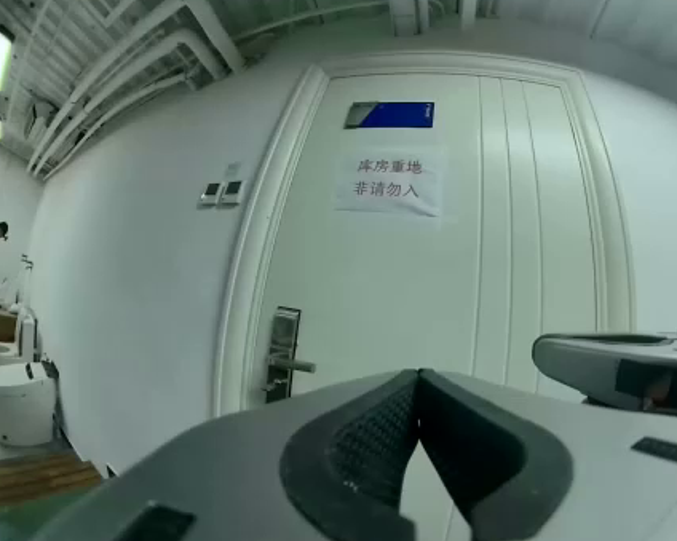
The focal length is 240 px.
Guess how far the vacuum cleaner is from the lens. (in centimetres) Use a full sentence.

I'd need a view that shows the vacuum cleaner, and this one doesn't.

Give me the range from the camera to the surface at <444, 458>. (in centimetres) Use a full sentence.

The surface at <444, 458> sits 8.1cm from the camera.

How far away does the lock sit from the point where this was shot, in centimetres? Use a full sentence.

The photo places the lock at a depth of 61.5cm.

